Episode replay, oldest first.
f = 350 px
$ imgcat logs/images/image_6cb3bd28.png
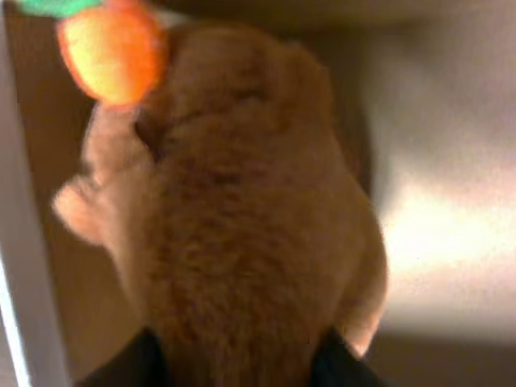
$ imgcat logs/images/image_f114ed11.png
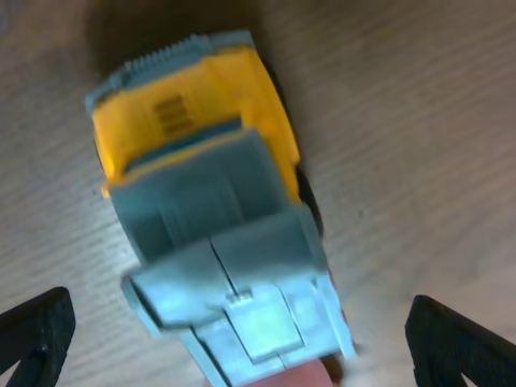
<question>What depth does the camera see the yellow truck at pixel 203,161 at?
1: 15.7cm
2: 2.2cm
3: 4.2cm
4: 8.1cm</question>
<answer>4</answer>
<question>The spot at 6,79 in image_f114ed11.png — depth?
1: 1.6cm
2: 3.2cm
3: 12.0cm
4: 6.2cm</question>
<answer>3</answer>
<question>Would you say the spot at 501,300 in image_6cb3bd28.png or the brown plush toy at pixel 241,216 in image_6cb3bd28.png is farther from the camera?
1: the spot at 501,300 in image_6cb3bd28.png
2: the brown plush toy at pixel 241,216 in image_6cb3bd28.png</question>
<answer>1</answer>
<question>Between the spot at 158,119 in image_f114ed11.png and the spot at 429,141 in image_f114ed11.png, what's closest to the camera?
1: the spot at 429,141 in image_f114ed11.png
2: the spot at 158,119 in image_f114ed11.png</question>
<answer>2</answer>
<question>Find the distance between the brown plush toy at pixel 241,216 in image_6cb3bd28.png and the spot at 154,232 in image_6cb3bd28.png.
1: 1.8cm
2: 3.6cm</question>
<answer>1</answer>
